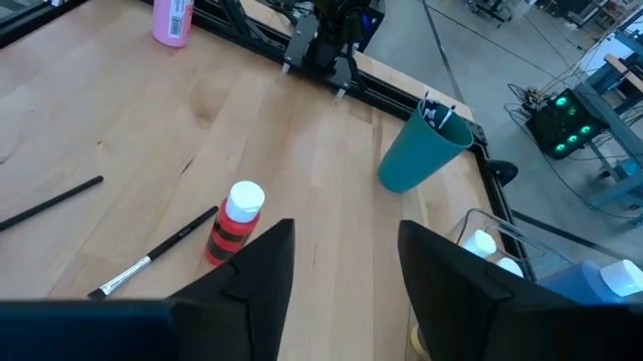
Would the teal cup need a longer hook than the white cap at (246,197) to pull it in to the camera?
yes
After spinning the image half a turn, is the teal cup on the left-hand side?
yes
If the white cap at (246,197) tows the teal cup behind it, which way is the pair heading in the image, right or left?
left
